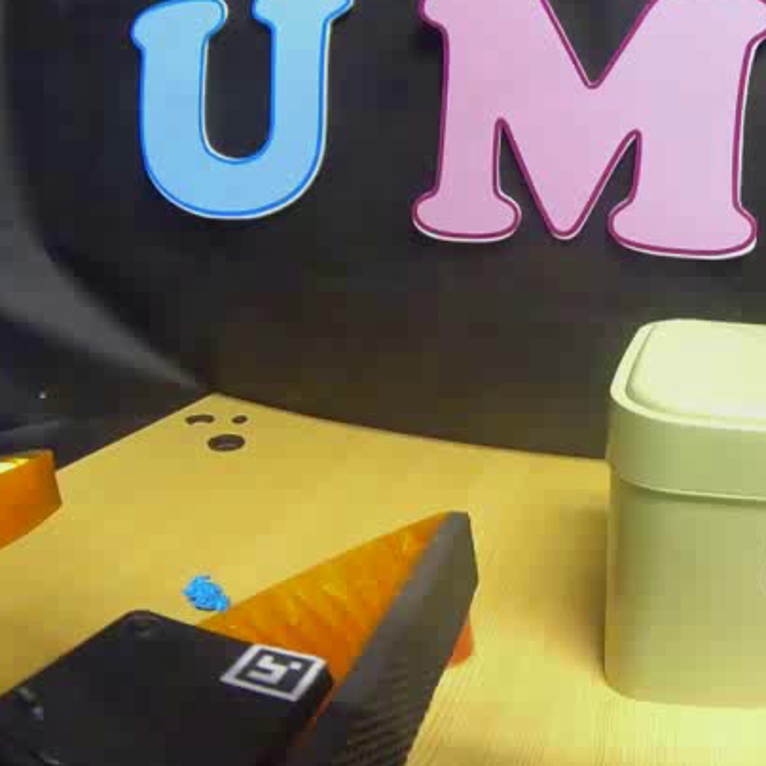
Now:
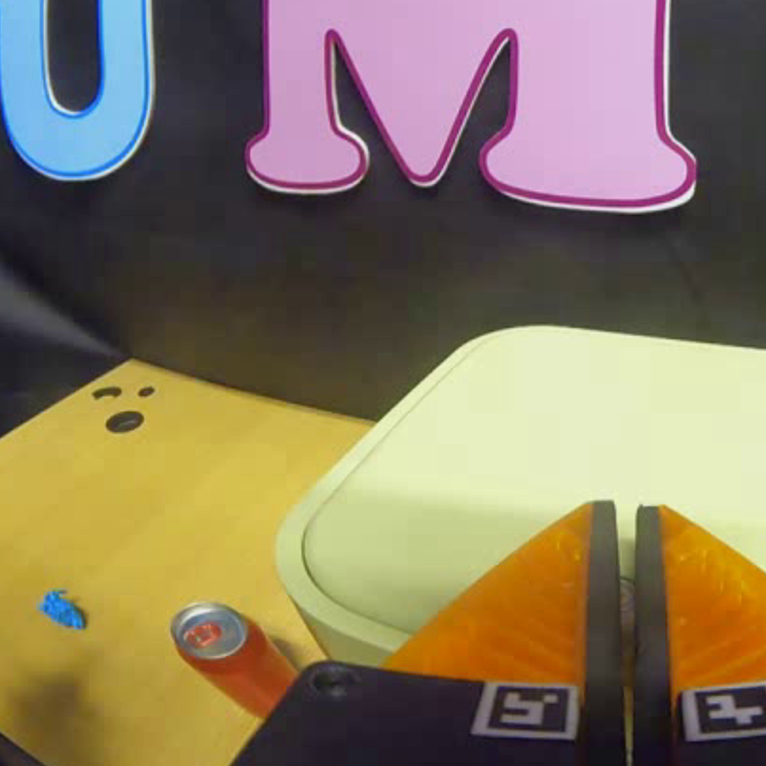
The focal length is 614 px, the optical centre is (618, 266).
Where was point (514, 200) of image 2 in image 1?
[629, 249]
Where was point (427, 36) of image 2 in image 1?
[576, 130]
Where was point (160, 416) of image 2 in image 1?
[260, 439]
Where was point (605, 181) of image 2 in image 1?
[695, 237]
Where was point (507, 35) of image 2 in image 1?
[634, 133]
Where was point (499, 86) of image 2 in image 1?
[626, 169]
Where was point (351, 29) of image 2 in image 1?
[517, 119]
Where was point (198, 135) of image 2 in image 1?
[354, 188]
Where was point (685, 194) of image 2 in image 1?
[749, 246]
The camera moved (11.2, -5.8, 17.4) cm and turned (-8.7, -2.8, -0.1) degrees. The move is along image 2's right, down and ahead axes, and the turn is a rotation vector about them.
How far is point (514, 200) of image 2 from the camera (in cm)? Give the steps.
In image 1: (629, 249)
Lens distortion: too large to triangulate
Estimated depth ≈ 41.9 cm
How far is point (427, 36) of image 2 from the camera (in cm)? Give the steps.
In image 1: (576, 130)
Lens distortion: too large to triangulate
Estimated depth ≈ 36.4 cm
